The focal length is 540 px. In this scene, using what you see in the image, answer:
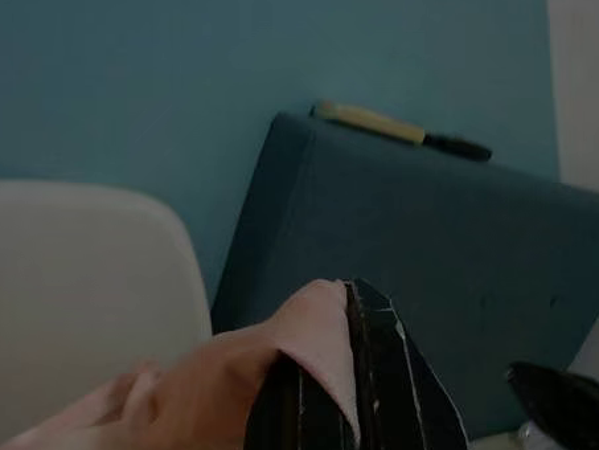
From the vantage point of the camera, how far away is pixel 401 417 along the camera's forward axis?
0.067m

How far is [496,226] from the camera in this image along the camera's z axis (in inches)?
30.59

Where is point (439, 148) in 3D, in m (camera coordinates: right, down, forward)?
(0.196, -0.106, 0.758)

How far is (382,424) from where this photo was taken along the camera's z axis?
6.6 centimetres

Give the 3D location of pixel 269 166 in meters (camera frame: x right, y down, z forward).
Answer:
(-0.036, -0.068, 0.628)

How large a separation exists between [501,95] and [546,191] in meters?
0.157

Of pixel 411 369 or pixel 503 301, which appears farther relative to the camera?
pixel 503 301

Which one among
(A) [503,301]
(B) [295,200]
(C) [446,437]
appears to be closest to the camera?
(C) [446,437]

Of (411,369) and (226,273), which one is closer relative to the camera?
(411,369)

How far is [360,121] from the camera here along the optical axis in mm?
665

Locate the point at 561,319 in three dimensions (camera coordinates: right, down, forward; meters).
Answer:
(0.458, 0.166, 0.933)

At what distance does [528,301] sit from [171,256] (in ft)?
1.925

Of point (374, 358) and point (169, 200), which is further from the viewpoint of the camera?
point (169, 200)

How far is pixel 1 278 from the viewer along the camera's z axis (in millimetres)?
494

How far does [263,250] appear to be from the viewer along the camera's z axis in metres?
0.624

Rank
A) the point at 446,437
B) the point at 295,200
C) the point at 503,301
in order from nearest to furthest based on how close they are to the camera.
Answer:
1. the point at 446,437
2. the point at 295,200
3. the point at 503,301

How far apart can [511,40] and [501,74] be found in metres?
0.049

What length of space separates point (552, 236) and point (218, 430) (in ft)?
2.758

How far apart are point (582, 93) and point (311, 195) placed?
0.524m

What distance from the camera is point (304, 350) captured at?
0.075m

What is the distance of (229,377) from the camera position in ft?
0.279

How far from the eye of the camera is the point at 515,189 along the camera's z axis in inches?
30.28

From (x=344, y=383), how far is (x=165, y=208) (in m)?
0.561
